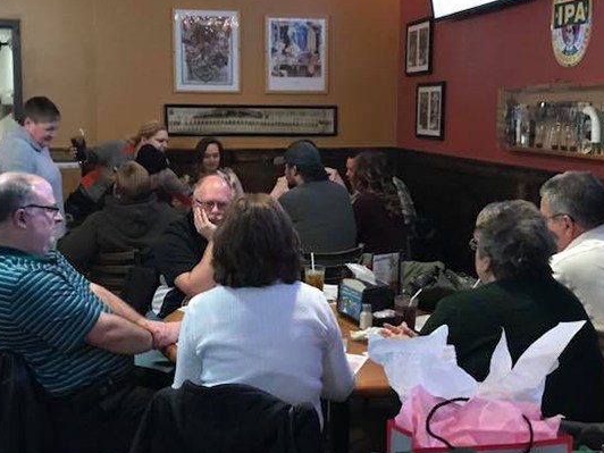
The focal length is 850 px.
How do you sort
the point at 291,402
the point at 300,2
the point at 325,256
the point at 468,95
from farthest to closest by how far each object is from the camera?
the point at 300,2, the point at 468,95, the point at 325,256, the point at 291,402

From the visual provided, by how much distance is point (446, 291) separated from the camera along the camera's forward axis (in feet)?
10.5

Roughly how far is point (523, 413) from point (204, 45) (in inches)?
215

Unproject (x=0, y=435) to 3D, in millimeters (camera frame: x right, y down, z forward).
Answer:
(-811, 562, 2299)

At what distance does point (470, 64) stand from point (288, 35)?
1.67 metres

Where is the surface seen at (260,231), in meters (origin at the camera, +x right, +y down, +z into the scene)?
(-0.11, 0.01, 2.17)

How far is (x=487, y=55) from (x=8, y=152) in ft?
9.22

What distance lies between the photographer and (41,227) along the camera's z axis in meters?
2.46

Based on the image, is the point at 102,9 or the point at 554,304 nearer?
the point at 554,304

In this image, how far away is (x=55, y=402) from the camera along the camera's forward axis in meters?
2.50

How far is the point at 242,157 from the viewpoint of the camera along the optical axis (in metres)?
6.49

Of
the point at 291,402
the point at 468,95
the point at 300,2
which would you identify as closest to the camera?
the point at 291,402

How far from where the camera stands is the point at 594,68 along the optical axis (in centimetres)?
398

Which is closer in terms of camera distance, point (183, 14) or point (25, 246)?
point (25, 246)

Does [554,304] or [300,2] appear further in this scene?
[300,2]

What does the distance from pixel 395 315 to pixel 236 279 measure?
950mm

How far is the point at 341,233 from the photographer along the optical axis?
426 centimetres

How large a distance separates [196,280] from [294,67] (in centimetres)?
374

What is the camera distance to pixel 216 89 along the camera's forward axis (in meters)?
6.43

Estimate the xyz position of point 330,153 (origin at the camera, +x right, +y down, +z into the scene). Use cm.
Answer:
(23, -57, 662)

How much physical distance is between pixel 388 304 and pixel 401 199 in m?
2.02

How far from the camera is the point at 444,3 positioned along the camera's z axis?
5.29 metres

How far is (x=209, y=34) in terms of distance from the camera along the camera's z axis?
20.8ft
